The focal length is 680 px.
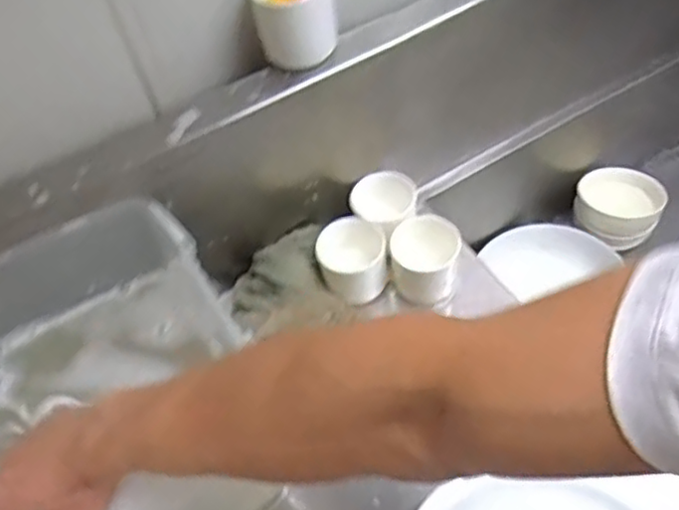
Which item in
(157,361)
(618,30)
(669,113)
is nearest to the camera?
(157,361)

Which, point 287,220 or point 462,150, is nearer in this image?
point 287,220

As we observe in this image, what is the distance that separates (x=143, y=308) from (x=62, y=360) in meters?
0.076

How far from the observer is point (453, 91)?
3.334ft

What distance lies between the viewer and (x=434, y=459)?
1.006ft

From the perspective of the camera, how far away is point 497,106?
1026 mm

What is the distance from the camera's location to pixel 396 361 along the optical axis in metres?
0.297

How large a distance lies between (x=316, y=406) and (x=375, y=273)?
1.153 ft

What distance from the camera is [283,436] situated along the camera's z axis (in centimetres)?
34.4

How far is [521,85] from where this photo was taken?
3.333ft

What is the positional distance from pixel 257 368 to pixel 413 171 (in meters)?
0.748

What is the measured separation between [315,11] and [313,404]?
36.3 centimetres

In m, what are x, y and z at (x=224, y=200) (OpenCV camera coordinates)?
(-0.118, -0.056, 0.696)

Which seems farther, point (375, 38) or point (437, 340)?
point (375, 38)

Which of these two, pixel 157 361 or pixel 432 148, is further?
pixel 432 148

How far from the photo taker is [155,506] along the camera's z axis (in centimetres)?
52.5

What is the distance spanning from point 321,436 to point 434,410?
2.76 inches

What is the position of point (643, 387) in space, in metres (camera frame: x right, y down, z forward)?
(0.101, 0.044, 0.224)

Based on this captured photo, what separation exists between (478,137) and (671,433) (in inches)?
33.57

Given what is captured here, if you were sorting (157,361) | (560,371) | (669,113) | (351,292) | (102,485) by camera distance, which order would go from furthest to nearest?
(669,113), (351,292), (157,361), (102,485), (560,371)

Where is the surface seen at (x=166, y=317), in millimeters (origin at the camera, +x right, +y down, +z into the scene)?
(-147, 53, 581)

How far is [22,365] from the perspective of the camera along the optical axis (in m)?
0.540

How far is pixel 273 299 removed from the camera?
0.664 metres
